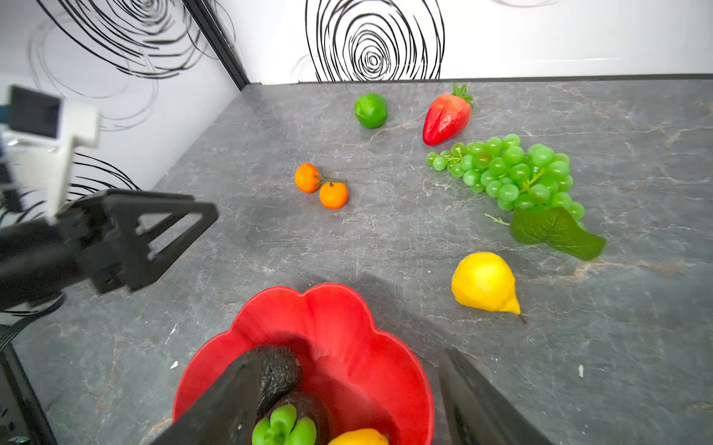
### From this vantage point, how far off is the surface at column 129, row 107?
~56.4 centimeters

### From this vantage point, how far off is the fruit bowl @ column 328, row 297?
~26.0 centimeters

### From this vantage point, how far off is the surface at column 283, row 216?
~40.4 centimeters

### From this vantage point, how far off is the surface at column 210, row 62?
~68.8 centimeters

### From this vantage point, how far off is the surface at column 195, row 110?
~67.6 centimeters

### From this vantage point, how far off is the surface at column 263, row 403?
~22.4 centimeters

